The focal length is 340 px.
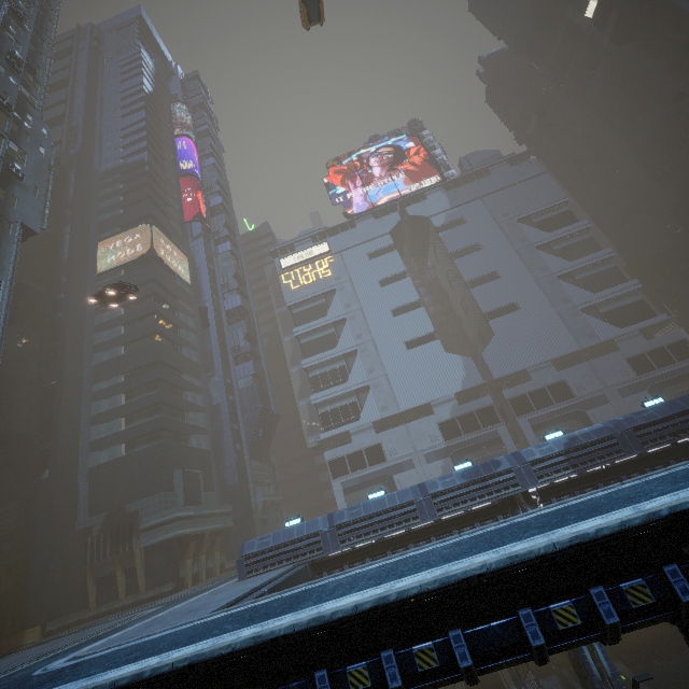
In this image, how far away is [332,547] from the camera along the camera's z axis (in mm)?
20328

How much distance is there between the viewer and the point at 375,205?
63.6m

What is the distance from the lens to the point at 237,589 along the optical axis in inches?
646

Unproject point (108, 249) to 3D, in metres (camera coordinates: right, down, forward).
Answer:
(-33.29, -13.42, 48.53)

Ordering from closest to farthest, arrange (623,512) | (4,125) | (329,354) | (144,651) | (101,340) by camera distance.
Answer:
(623,512) < (144,651) < (4,125) < (101,340) < (329,354)

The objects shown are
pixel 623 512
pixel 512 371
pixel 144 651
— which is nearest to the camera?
pixel 623 512

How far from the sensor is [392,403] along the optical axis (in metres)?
48.9

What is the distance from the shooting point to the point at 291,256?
6216 centimetres

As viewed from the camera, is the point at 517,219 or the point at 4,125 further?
the point at 517,219

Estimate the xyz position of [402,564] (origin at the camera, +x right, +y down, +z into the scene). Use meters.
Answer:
(1.49, 5.68, 8.89)

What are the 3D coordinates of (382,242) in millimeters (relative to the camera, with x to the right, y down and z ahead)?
(6670, -17756, 60125)

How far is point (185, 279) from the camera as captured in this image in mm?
52906

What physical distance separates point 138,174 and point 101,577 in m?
53.8

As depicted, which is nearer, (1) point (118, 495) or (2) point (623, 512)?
(2) point (623, 512)

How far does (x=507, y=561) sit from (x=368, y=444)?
42.2 metres

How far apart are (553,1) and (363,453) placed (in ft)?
253

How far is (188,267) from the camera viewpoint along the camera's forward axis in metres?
55.3

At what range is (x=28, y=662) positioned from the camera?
14.5 m

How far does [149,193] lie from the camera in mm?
51344

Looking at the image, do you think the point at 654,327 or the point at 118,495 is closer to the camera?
the point at 118,495

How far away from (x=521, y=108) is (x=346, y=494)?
76457mm

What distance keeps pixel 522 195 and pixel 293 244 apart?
40.5 metres

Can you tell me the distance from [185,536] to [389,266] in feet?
151
